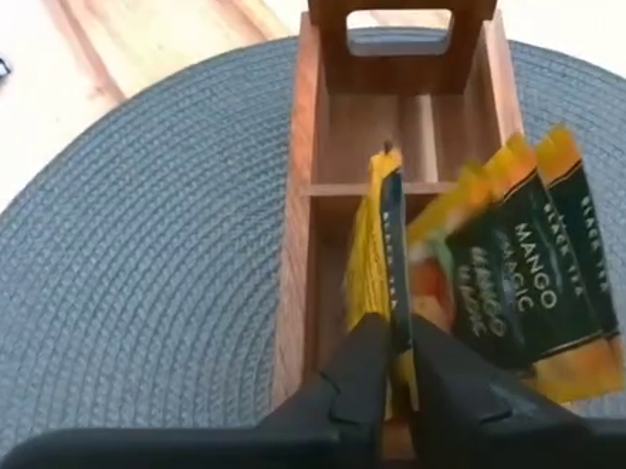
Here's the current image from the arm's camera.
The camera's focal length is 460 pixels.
Q: in the gripper frame, how should the end effector translate to align with the dark sachet at pixel x=562, y=174 in mm?

Relative to where the gripper currently aims, the dark sachet at pixel x=562, y=174 lies 40 millimeters right and 35 millimeters up.

Forward distance along the approach axis, fingertips to the dark sachet at pixel x=562, y=174 in mm?

The fingertips would come level with the dark sachet at pixel x=562, y=174 after a forward move of 16 millimeters.

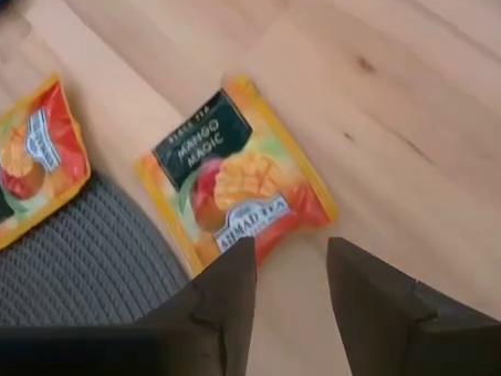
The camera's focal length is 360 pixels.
Q: in the gripper frame, how should the end effector translate to align with the orange tea packet at pixel x=25, y=168 in mm?

Relative to where the gripper currently aims, the orange tea packet at pixel x=25, y=168 lies 125 millimeters left and 5 millimeters up.

Forward distance along the approach axis, fingertips to the orange tea packet at pixel x=25, y=168 in mm?

The fingertips would come level with the orange tea packet at pixel x=25, y=168 after a forward move of 70 millimeters.

